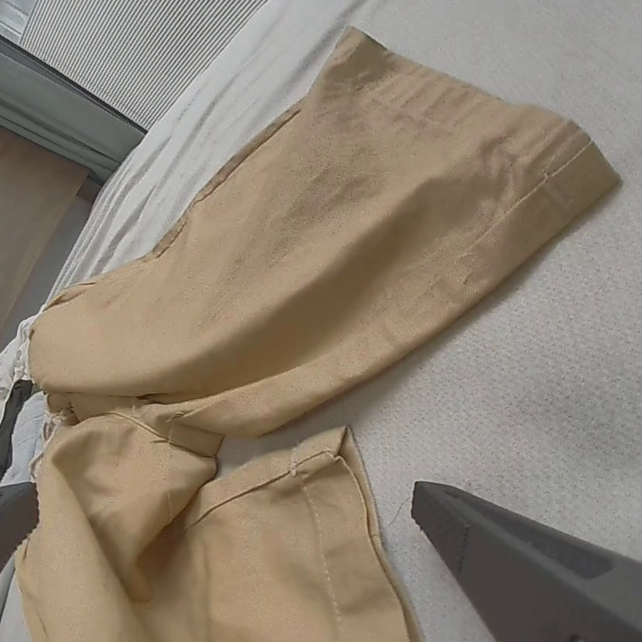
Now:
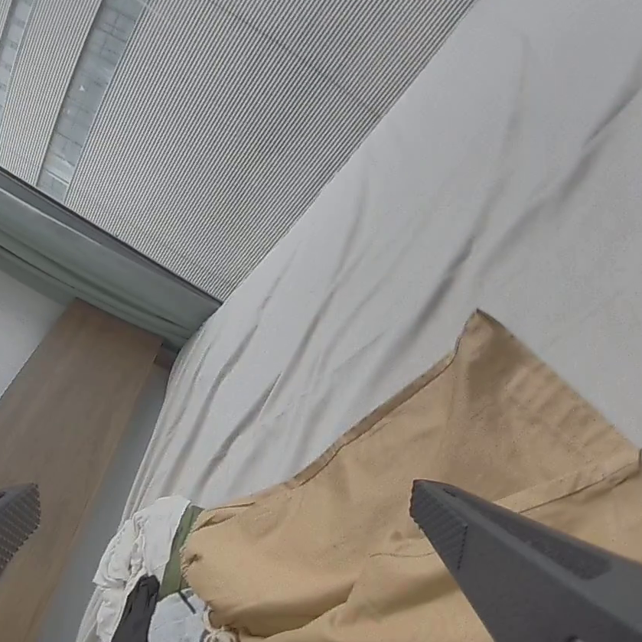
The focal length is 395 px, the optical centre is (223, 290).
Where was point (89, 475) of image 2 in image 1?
[0, 302]
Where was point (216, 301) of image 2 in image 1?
[145, 131]
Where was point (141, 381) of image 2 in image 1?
[61, 211]
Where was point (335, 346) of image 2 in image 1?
[222, 122]
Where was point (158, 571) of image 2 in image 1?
[32, 374]
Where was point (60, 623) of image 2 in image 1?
out of view
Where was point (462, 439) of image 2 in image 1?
[303, 144]
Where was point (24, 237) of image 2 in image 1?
out of view
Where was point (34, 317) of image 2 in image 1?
out of view
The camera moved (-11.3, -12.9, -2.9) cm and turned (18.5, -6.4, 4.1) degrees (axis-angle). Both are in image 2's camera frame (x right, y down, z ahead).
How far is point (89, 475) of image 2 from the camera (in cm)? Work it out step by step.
In image 1: (0, 302)
Lens distortion: too large to triangulate
Depth ≈ 107.1 cm
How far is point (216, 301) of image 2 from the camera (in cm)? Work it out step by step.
In image 1: (145, 131)
Lens distortion: too large to triangulate
Depth ≈ 147.7 cm
